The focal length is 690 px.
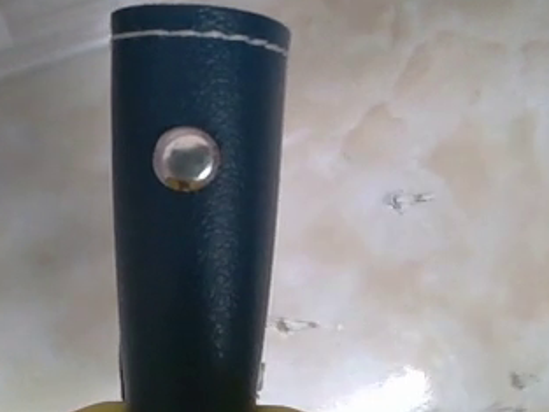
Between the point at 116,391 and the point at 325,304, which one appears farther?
the point at 325,304

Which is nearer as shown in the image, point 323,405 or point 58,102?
point 58,102

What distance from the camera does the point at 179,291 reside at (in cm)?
7.3

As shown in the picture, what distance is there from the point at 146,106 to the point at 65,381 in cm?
13.6

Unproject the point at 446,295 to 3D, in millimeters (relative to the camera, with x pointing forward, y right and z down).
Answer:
(225, 53, 28)

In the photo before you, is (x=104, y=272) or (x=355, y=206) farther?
(x=355, y=206)

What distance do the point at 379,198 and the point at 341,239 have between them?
0.018 m

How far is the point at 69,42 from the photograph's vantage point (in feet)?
0.611

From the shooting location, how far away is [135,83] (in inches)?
2.80

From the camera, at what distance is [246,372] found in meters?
0.078

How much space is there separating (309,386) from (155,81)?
15.6 cm

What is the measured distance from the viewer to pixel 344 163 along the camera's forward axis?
0.214 metres

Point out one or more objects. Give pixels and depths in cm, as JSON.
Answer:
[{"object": "navy card holder", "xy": [197, 286], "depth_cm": 7.3}]

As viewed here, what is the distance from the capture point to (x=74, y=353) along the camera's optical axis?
7.36 inches

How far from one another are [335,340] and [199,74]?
0.507 feet

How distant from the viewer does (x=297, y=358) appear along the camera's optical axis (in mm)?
208

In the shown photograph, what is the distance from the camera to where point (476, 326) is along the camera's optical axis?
0.228 metres

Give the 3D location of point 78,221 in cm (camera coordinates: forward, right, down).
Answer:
(18.7, -5.5, 0.4)
